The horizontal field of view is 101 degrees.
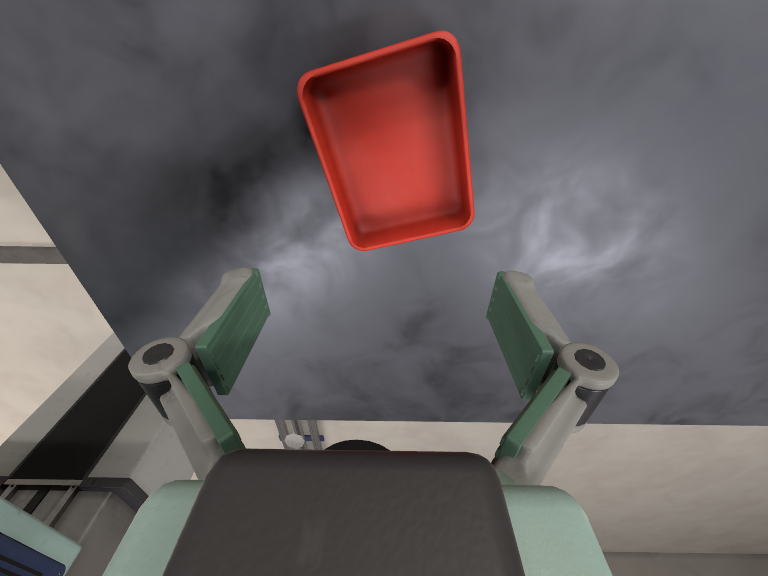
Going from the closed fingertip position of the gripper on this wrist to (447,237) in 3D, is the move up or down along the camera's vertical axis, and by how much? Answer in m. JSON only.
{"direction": "up", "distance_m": 0.038}

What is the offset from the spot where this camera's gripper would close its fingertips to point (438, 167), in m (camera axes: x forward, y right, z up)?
(0.061, 0.036, 0.077)

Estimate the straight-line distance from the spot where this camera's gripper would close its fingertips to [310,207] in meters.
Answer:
0.11

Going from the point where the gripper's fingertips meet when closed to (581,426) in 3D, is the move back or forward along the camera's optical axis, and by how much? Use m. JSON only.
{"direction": "back", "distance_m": 0.039}

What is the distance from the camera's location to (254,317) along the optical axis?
0.12 meters

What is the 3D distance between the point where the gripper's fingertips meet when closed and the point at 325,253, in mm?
113

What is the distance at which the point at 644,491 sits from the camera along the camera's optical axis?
2558mm

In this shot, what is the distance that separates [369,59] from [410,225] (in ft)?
0.32

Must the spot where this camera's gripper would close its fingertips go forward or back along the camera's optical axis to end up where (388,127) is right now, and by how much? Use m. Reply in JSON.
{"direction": "forward", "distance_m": 0.048}

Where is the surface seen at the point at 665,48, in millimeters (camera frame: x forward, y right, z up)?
(164, 146, 124)

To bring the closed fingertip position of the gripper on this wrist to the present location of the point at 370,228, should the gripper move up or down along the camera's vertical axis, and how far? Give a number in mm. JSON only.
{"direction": "up", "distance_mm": 43}

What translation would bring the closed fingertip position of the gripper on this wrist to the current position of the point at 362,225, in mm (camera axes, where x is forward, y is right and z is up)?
(83, -12, 45)

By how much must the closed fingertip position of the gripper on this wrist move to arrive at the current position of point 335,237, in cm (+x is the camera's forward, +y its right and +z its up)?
(9.3, -3.3, 3.8)

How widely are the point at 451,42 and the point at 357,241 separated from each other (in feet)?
0.37

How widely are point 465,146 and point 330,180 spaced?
0.08 metres

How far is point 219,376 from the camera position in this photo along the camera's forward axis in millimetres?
102

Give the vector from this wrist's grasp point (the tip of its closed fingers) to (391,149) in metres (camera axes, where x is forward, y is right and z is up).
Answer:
(0.055, 0.007, 0.085)

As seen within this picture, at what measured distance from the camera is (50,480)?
51.3cm

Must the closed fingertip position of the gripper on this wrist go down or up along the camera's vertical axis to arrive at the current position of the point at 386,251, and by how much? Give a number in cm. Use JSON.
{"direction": "up", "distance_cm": 2.9}

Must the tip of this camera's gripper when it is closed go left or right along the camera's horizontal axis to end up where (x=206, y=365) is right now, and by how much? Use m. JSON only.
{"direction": "left", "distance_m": 0.053}
